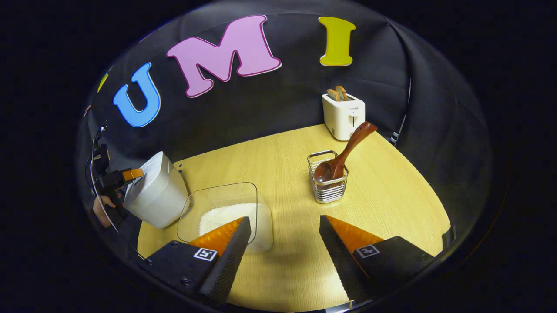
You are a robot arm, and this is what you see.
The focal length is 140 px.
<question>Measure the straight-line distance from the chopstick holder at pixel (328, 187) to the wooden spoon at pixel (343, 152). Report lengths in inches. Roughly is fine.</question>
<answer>Estimated: 4 inches.</answer>
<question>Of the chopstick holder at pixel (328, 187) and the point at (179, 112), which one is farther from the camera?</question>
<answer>The more distant is the point at (179, 112).</answer>
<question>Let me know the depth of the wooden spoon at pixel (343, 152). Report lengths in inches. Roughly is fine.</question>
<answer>The depth is 10 inches.</answer>
